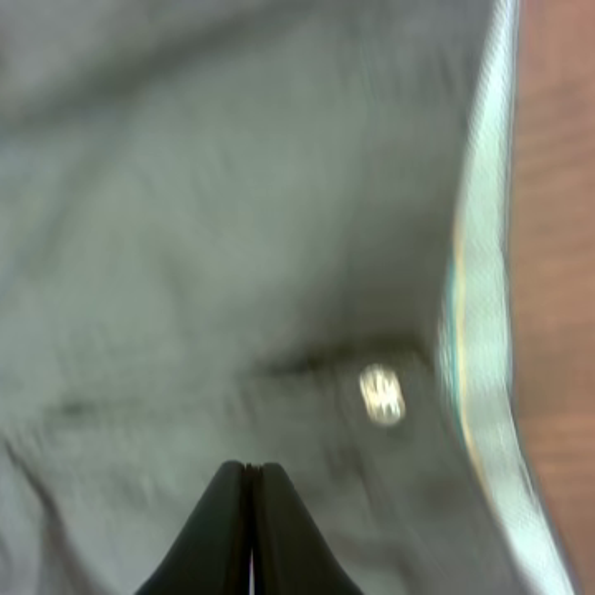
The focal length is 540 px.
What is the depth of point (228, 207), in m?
0.226
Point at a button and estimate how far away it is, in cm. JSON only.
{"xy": [382, 392], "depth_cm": 22.3}
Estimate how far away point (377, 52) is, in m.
0.206
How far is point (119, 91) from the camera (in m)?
0.229
